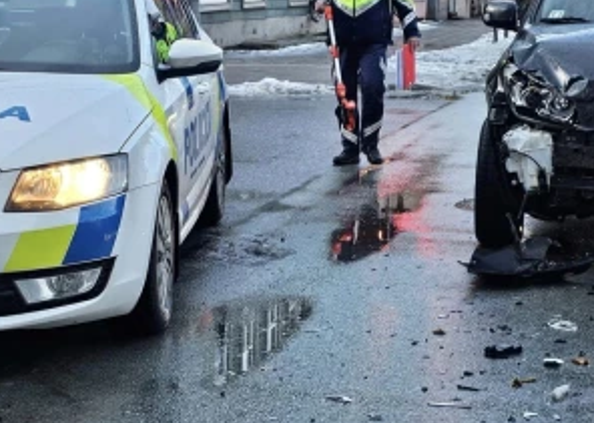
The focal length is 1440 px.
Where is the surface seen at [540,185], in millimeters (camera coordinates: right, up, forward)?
(1166, 125, 6859)

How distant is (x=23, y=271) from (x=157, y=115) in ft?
3.94

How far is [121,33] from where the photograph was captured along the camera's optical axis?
6.59 metres

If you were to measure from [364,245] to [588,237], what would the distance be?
4.34 ft

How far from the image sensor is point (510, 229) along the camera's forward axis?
24.4ft

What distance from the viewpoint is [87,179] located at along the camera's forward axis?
5350 millimetres

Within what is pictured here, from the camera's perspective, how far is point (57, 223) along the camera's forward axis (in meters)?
5.20

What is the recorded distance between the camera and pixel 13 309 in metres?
5.21

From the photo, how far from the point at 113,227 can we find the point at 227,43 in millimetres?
23864

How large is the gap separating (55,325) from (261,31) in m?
26.6

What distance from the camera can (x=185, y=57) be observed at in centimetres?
649

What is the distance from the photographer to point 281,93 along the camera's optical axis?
19140mm

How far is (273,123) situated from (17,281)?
1020cm

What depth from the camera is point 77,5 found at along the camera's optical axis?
6.73 m

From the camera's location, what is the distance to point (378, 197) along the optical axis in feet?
32.7

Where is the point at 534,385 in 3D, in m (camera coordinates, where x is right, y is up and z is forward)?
(0.87, -0.64, 5.23)

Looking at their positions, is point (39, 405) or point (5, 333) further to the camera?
point (5, 333)

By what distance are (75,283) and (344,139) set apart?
654 cm

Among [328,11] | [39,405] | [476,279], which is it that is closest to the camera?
[39,405]

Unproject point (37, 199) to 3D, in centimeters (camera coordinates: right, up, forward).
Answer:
(-93, 4, 520)

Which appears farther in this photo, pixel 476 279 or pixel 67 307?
pixel 476 279

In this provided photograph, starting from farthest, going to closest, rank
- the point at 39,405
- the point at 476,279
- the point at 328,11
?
the point at 328,11
the point at 476,279
the point at 39,405
